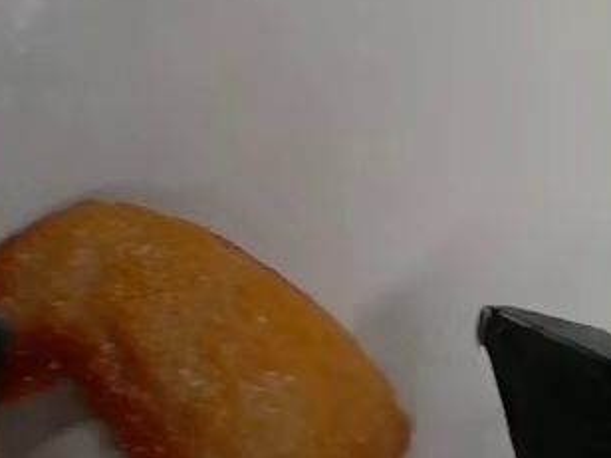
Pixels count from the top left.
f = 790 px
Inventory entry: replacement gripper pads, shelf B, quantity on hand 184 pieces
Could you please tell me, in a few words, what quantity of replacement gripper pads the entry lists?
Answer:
184 pieces
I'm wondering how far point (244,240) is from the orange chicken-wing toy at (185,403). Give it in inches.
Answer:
1.3 in
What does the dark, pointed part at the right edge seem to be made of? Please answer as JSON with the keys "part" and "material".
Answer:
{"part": "dark pointed part at the right edge", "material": "possibly plastic or rubber, but not certain"}
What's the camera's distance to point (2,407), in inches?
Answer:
3.8 in
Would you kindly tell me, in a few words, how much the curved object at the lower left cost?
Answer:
Sorry, the photo can't show its price.
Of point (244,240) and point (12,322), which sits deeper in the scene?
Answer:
Point (244,240)
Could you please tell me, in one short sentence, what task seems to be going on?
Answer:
The gripper seems to be reaching for or handling an item on a pale surface.
